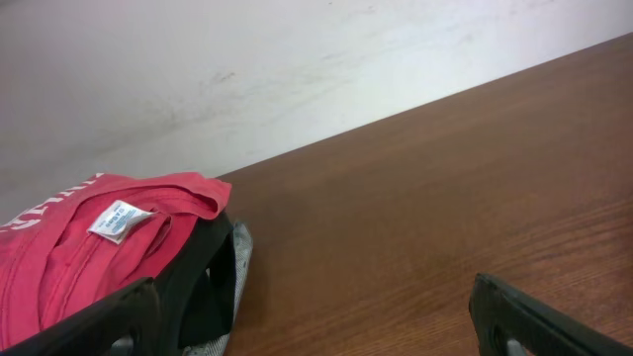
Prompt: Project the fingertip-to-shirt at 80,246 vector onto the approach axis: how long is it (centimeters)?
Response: 11.1 cm along the approach axis.

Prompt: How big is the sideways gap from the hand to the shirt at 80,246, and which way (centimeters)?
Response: About 16.9 cm to the left.

